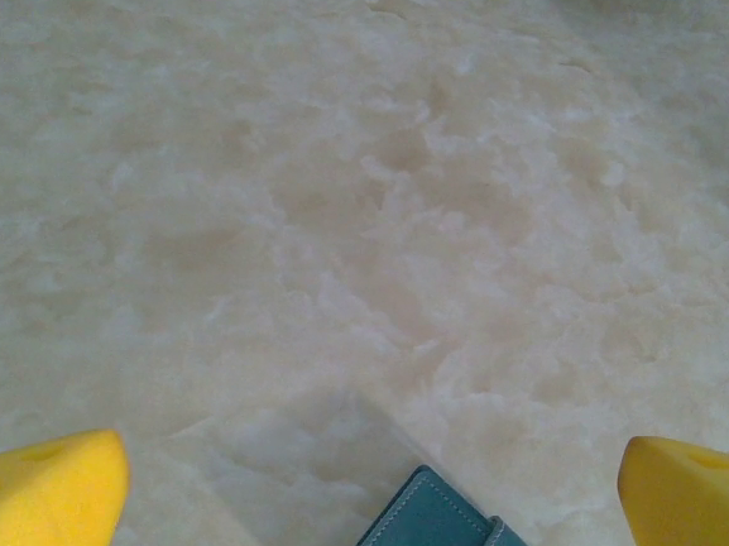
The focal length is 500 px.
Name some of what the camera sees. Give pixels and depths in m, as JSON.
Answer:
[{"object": "pale marbled table", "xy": [354, 224], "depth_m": 0.308}, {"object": "teal card holder", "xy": [440, 541], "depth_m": 0.226}]

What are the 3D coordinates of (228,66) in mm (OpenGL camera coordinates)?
(-95, 144, -347)

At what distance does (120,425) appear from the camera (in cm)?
24.3

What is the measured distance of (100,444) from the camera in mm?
87

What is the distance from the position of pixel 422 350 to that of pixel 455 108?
18.4cm

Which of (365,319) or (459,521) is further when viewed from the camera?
(365,319)

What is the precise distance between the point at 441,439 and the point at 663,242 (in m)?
0.211

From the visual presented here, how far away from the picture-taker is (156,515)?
0.751 feet

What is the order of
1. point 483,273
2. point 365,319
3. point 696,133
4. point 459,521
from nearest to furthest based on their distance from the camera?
point 459,521 → point 365,319 → point 483,273 → point 696,133

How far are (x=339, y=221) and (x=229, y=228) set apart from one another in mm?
66

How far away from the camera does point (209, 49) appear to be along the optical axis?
35.1 cm

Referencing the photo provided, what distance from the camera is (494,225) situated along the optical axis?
322 mm

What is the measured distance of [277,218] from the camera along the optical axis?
0.303m

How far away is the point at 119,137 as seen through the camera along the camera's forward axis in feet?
1.021

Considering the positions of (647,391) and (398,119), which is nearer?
(647,391)

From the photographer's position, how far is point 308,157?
0.324m

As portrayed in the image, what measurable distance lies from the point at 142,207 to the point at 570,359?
0.268 m

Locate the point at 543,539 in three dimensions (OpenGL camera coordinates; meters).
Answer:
(0.091, -0.135, -0.247)
